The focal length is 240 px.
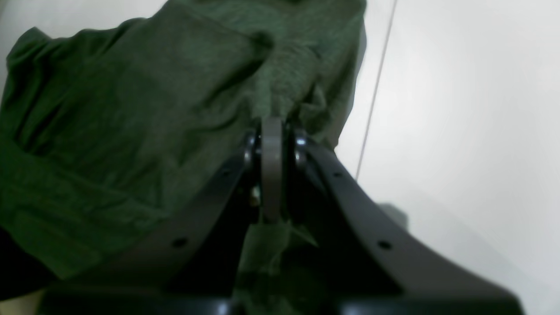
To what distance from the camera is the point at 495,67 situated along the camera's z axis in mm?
141

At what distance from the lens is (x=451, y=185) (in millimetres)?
150

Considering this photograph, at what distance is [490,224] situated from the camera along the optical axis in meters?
0.14

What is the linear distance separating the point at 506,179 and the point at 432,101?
6.1cm

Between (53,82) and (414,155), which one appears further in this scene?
(53,82)

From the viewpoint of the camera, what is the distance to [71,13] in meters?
0.29

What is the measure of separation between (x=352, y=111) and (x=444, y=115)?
0.06m

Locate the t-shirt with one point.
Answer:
(129,121)

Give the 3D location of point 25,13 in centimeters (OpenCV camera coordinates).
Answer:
(-36.2, -20.5, 33.8)

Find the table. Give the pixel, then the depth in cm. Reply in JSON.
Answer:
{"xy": [463, 85], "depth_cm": 14.7}

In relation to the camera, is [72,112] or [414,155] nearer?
[414,155]

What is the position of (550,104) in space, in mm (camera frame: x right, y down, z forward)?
(152, -30, 133)

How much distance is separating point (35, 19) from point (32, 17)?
0.45 inches

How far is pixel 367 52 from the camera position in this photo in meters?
0.17

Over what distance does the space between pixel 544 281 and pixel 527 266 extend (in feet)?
0.04

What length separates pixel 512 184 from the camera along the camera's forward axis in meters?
0.14

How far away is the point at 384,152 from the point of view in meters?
0.16

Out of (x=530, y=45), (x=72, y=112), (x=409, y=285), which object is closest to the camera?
(x=409, y=285)

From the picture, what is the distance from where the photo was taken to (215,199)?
2.84 inches
